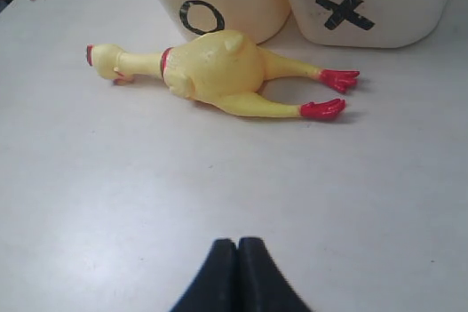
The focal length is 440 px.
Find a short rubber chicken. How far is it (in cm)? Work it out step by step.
Pixel: (219, 69)
Edge pixels: (211, 104), (231, 30)
Size in the image = √((231 − 211)² + (104 − 30)²) = 77 px
True size ≈ 8.2 cm
Distance from the camera = focal length × true size ÷ size in the image = 440 × 8.2 ÷ 77 = 46.9 cm
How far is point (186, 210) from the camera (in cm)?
44.4
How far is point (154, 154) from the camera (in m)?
0.51
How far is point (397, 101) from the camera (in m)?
0.43
